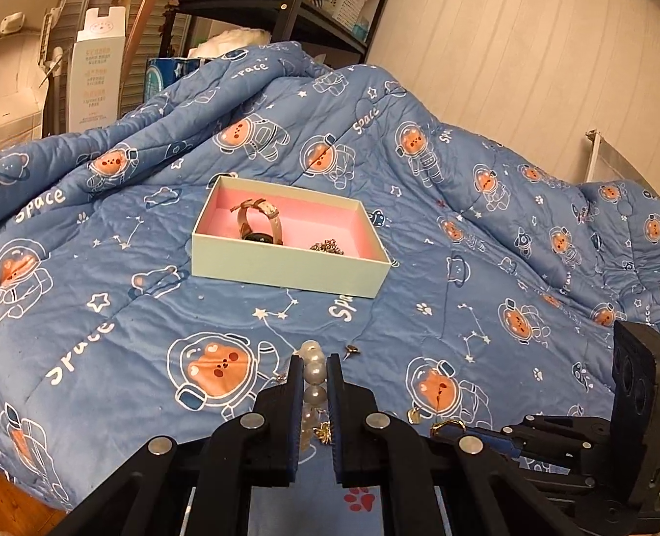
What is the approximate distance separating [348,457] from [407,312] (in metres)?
0.284

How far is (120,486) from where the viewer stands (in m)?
0.043

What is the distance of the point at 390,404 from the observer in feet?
0.759

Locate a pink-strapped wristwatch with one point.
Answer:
[258, 222]

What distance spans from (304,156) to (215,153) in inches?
5.76

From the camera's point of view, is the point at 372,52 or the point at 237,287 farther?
the point at 372,52

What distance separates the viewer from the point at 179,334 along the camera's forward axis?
0.709 ft

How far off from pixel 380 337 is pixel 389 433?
0.224 m

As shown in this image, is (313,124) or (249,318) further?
(313,124)

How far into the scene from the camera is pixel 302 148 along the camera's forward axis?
1.534 ft

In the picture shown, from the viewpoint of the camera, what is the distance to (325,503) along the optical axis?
0.476ft

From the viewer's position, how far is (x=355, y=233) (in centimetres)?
42.0

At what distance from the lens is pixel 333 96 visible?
458 mm

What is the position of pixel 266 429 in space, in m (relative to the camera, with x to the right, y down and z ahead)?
(-0.017, 0.044, 0.073)

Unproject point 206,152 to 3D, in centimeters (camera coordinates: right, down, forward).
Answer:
(-18.5, -17.9, 40.8)

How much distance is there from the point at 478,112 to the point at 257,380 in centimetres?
146.9

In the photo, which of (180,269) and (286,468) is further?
(180,269)

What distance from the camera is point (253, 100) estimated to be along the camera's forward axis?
48.6 centimetres
